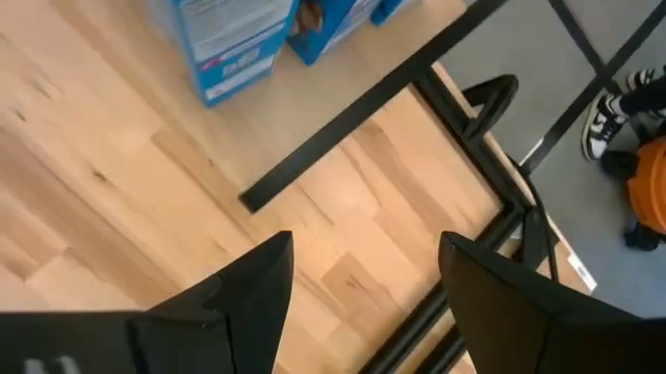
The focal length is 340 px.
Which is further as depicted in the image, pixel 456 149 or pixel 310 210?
pixel 456 149

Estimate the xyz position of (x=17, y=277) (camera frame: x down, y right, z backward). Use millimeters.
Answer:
(74, -270, -279)

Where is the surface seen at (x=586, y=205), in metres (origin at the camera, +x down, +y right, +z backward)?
(0.070, 1.099, -1.472)

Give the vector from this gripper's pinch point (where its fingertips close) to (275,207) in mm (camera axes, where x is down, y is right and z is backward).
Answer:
(0, -74, -232)

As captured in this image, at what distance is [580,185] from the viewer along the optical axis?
1463mm

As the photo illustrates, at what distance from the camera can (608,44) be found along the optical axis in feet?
4.938

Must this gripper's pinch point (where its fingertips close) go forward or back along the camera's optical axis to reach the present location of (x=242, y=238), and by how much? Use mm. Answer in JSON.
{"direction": "forward", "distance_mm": 223}

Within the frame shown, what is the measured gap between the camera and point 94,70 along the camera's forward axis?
294 millimetres

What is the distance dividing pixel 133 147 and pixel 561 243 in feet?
1.675

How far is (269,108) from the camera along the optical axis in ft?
1.113

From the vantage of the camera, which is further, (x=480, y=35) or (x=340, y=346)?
(x=480, y=35)

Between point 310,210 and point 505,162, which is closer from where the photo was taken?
point 310,210

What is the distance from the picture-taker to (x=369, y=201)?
0.372 metres

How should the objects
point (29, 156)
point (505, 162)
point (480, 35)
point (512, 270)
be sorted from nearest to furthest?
point (512, 270), point (29, 156), point (505, 162), point (480, 35)

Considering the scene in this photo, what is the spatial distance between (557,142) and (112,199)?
161.3 centimetres

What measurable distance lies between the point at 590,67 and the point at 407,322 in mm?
1664

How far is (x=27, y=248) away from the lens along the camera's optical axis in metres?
0.281

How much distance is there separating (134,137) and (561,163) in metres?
1.608

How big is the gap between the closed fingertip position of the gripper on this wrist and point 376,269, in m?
0.276

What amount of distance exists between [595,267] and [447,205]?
1529mm

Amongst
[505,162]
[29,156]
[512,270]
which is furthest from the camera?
[505,162]

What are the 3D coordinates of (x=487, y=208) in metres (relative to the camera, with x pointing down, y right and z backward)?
(0.024, 0.186, -0.417)

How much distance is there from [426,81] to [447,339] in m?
0.298

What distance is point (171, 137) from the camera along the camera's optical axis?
0.313 meters

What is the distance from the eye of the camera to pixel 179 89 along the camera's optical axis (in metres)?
0.315

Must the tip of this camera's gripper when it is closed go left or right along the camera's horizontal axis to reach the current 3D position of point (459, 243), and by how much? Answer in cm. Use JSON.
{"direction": "right", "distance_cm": 2.3}

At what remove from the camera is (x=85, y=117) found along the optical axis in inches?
11.52
